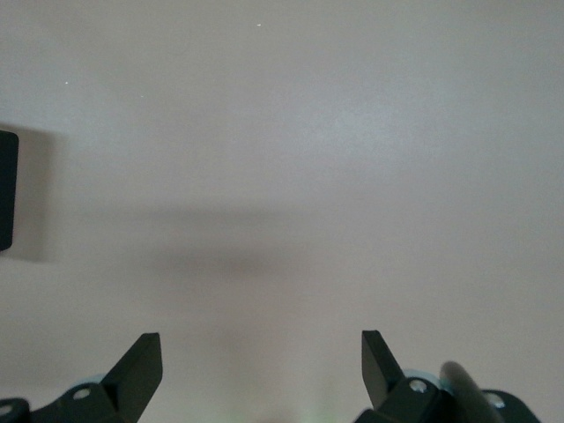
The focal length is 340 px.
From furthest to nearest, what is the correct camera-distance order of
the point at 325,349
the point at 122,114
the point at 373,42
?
the point at 325,349 > the point at 122,114 > the point at 373,42

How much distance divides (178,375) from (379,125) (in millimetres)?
628

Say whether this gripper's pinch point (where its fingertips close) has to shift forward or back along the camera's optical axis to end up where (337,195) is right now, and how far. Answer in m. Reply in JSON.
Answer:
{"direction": "forward", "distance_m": 0.462}

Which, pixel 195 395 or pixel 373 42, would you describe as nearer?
pixel 373 42

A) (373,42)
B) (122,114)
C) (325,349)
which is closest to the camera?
(373,42)

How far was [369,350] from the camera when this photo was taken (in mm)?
141

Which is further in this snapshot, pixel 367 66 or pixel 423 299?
pixel 423 299

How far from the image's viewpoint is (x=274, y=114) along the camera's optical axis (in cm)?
61.0

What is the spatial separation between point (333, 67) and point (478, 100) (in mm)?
260

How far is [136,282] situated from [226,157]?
30.5 cm

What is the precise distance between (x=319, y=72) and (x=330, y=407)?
648mm

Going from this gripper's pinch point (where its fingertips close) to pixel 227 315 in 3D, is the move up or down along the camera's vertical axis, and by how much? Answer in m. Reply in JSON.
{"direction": "down", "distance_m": 0.143}

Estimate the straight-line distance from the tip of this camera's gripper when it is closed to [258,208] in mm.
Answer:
478

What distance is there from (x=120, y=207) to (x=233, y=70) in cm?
33.3

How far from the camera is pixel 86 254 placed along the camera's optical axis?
0.665 meters

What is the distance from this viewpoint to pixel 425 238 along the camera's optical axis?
629 millimetres

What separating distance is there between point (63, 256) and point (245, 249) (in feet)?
1.189

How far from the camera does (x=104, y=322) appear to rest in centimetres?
68.4

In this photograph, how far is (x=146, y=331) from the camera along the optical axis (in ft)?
2.234

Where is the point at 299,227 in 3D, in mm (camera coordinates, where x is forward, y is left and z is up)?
(637, -28, -28)

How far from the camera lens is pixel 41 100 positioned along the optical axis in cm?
62.6

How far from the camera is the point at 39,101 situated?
2.056 ft

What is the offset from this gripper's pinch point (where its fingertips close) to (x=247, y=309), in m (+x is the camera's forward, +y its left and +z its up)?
(0.501, 0.061, -0.129)

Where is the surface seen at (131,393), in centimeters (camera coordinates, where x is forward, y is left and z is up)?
(12.4, 5.6, -6.6)

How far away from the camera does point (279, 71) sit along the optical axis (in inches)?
23.60

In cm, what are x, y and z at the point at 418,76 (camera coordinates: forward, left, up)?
(58.9, -23.3, 23.8)

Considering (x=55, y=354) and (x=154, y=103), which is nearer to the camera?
(x=154, y=103)
